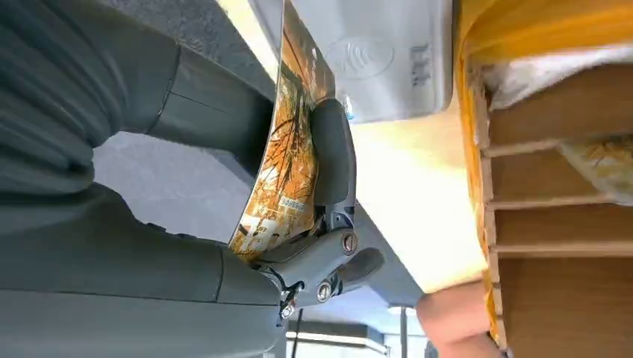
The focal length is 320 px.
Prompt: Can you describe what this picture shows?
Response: A dark robotic gripper holds a glossy card printed with an autumn tree scene, next to a grey device and a wooden rack with open compartments.

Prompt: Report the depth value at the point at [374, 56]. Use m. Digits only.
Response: 0.16

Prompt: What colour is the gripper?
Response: The gripper is dark grey.

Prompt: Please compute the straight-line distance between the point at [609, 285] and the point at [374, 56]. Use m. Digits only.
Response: 0.19

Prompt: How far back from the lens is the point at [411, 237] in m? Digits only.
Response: 0.39

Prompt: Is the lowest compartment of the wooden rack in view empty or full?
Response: The part of it that can be seen looks empty.

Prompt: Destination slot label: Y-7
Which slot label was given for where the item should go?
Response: The given slot label is Y-7.

